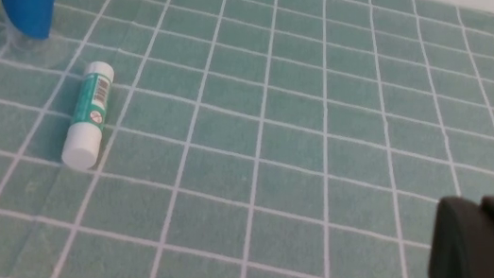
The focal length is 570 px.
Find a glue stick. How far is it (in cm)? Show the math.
Pixel: (83, 139)
Edges: (75, 112), (104, 119)
Size in pixels = √((104 - 75)² + (119 - 112)²) = 30 px
Physical size ≈ 1.8 cm
Distance = focal length × physical size / size in pixels = 570 × 1.8 / 30 = 34.2 cm
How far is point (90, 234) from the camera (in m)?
0.319
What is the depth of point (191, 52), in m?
0.461
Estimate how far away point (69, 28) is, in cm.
44.9
